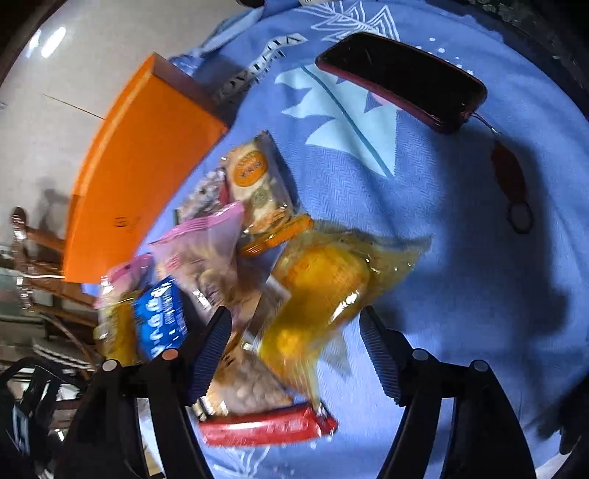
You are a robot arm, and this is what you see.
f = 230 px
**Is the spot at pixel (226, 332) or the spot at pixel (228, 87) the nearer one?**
spot at pixel (226, 332)

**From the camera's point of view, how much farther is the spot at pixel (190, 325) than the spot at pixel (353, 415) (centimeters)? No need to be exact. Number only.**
5

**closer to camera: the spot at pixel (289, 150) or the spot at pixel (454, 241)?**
spot at pixel (454, 241)

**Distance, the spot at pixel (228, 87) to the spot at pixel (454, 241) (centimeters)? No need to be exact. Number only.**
32

